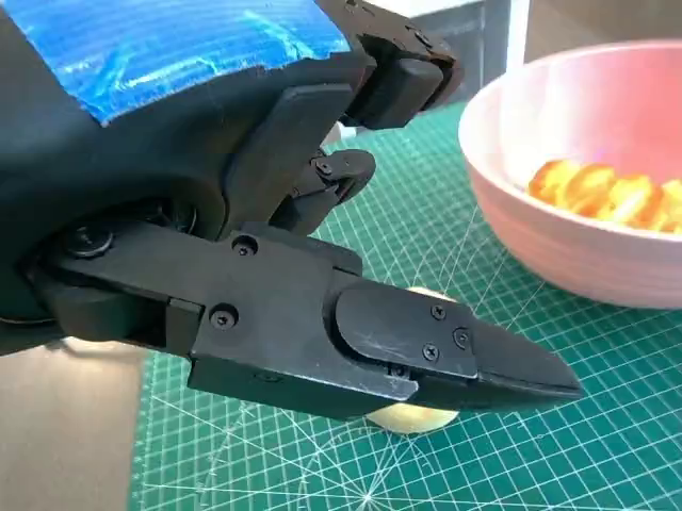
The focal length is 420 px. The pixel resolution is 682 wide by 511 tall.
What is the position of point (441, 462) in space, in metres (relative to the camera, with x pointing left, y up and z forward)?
(-0.051, -0.101, 0.206)

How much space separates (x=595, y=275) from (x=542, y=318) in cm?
5.8

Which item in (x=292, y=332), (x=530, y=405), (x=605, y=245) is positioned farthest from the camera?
(x=605, y=245)

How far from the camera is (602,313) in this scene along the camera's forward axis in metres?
0.246

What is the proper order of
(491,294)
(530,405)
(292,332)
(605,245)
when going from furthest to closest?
(491,294)
(605,245)
(530,405)
(292,332)

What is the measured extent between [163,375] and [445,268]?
0.205 meters

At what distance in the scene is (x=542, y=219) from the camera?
0.633 feet

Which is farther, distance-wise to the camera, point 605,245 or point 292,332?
point 605,245

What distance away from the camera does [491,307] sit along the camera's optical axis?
10.43 inches

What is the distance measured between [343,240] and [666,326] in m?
0.215

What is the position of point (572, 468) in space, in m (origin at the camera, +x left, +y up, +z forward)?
(-0.109, -0.098, 0.193)

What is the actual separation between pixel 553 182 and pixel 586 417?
13.3cm

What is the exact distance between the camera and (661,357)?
22.1 centimetres

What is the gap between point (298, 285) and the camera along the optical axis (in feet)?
0.239

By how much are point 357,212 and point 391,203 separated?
3.0 cm

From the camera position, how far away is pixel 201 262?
6.6 centimetres

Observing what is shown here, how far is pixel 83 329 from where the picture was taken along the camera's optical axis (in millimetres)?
63

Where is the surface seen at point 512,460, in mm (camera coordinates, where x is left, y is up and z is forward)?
(-83, -98, 200)

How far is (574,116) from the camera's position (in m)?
0.300

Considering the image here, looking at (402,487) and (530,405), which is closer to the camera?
(530,405)

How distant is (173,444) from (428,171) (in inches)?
11.52

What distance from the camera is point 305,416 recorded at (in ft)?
0.772

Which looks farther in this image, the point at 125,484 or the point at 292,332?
the point at 125,484
